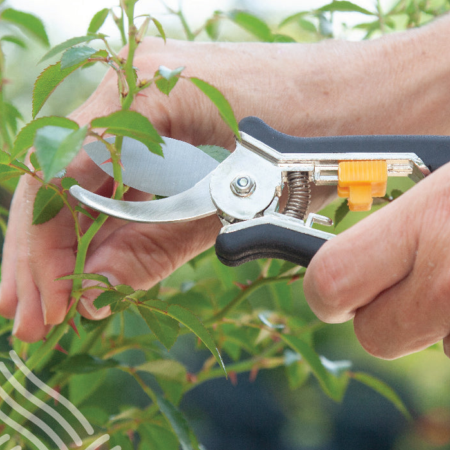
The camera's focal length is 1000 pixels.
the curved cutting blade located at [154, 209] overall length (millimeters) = 51
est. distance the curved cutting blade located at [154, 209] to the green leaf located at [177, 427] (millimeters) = 76
